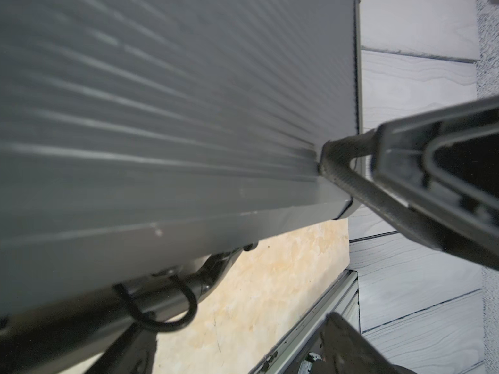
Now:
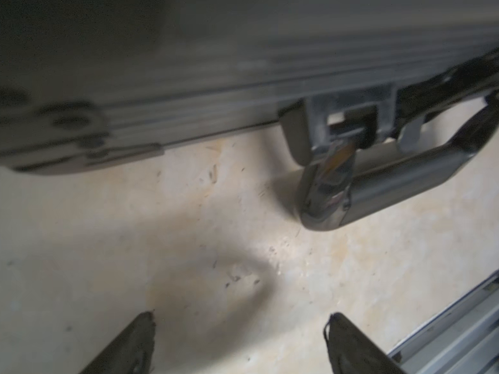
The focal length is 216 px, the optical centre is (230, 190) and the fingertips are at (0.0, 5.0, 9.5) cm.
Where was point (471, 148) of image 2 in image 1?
[208, 281]
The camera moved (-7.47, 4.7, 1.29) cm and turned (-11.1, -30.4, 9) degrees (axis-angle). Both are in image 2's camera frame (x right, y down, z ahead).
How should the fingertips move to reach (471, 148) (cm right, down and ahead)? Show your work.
Same point in image 1: (208, 281)
Lens distortion: small
With the camera's turn undone = (208, 281) rotated by (11.1, 30.4, -9) degrees = (339, 234)
Disparity in x = 339 - 471 = -132 px
Pixels from centre = 339 - 230 = 109 px
Depth = (focal length * move right - pixels from centre * move ahead) / disparity = (216 * (-7.47) - 109 * 1.29) / (-132) = (-1613.52 - 140.61) / (-132) = -1754.13 / (-132) = 13.3 cm
Right of the camera = (x - centre x) * depth / focal length = (471 - 230) * 13.3 / 216 = 14.8 cm
Down from the camera = (y - centre y) * depth / focal length = (148 - 190) * 13.3 / 216 = -2.6 cm
Offset = (right, down, depth) - fingertips = (14.8, -2.6, 13.3) - (0.0, 5.0, 9.5) = (14.8, -7.6, 3.8) cm
Between the fingers? no
